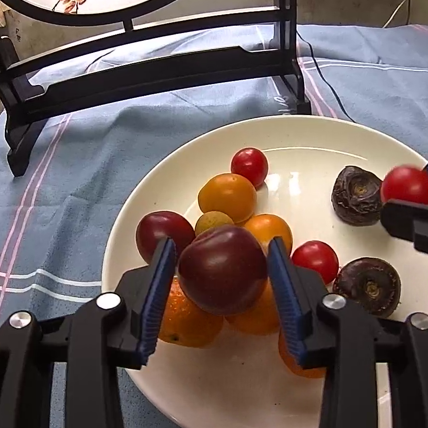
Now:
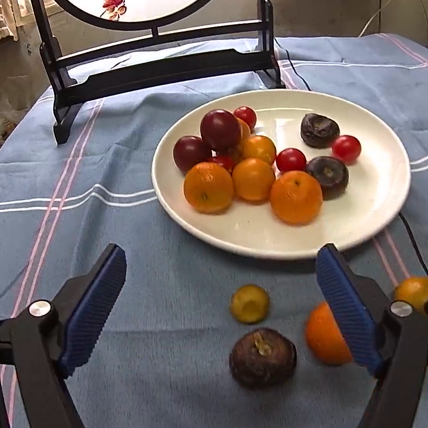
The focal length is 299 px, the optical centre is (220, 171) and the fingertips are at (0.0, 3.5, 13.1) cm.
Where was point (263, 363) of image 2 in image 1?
out of view
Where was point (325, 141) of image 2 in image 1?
[366, 218]
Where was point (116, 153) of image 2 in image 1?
[70, 210]
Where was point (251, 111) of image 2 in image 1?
[259, 156]
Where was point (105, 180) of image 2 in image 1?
[53, 256]
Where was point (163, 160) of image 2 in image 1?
[123, 248]
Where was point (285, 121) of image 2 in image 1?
[310, 168]
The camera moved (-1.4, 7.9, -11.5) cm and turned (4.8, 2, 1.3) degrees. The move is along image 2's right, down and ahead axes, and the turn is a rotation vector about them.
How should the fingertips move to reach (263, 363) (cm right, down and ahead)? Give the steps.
Same point in image 1: out of view, so can't triangulate
Estimated depth ≈ 14.9 cm
Right of the camera ≈ 2.5 cm
Down from the camera ≈ 11.3 cm
Offset = (right, down, depth) − fingertips = (2.5, 11.3, 14.9) − (0.0, 3.5, 13.1) = (2.5, 7.8, 1.8) cm
Between the fingers? no
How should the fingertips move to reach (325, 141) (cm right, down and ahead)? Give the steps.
Same point in image 1: (366, 218)
Lens distortion: noticeable, but triangulation still works here
Corrected for the turn = (366, 218) rotated by (-4.8, -2, -1.3) degrees = (357, 240)
Parallax in y = 240 − 141 = 99 px
Pixels from centre = 240 − 171 = 69 px
Depth = (focal length × move down − pixels from centre × move ahead) / parallax = (299 × 7.9 − 69 × (-11.5)) / 99 = (2362.1 − (-793.5)) / 99 = 3155.6 / 99 = 31.9 cm
Right of the camera ≈ 11.7 cm
Down from the camera ≈ -3.3 cm
Offset = (right, down, depth) − fingertips = (11.7, -3.3, 31.9) − (0.0, 3.5, 13.1) = (11.7, -6.8, 18.8) cm
Between the fingers? no
